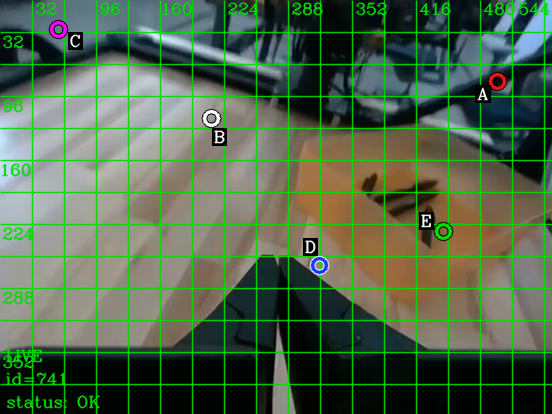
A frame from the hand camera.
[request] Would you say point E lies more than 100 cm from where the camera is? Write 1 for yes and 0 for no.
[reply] 0
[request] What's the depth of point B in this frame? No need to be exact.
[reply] Approx. 53 cm.
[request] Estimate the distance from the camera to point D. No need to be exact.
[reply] Approx. 35 cm.
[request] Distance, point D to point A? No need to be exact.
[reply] Approx. 44 cm.
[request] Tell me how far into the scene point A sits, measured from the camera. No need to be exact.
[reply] Approx. 58 cm.
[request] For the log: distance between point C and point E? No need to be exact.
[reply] Approx. 316 cm.
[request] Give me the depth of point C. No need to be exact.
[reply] Approx. 266 cm.
